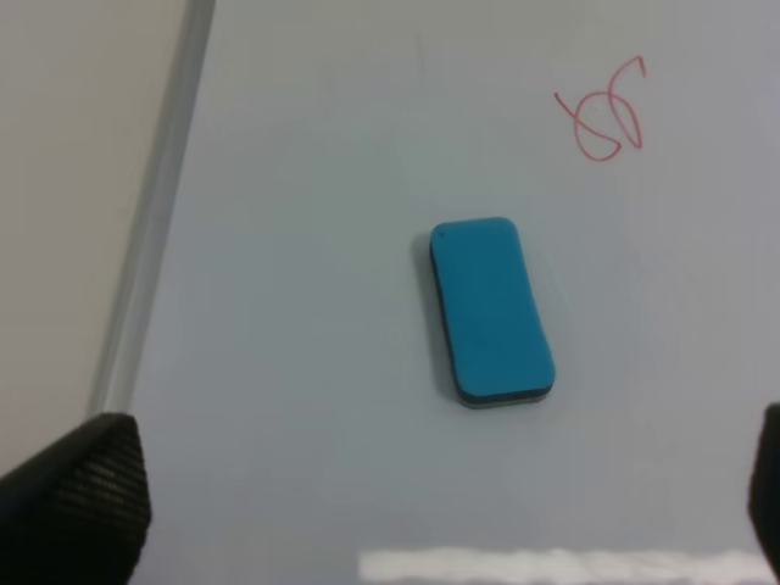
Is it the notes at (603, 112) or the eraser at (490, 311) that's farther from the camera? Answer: the notes
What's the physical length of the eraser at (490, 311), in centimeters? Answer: about 10.5 cm
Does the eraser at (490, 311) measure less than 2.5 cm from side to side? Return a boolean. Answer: false
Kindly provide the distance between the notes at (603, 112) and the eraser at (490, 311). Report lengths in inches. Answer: about 6.5 in
